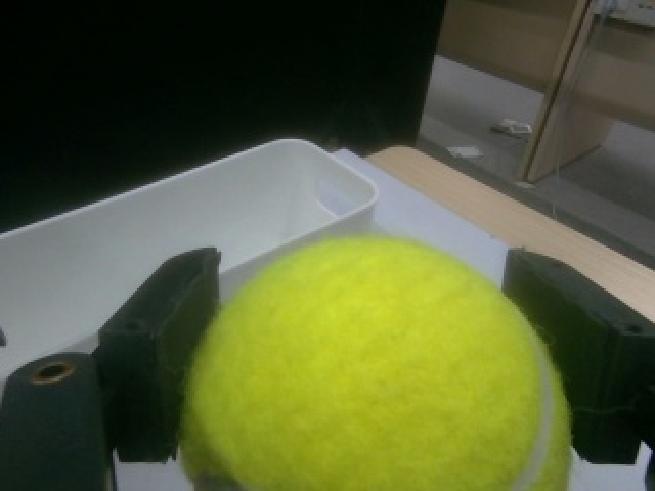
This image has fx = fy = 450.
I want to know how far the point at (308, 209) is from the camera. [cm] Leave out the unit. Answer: 33.5
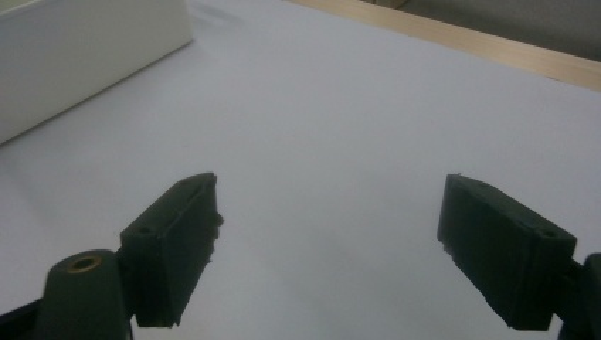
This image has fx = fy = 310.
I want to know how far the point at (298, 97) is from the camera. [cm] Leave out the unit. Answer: 30.7
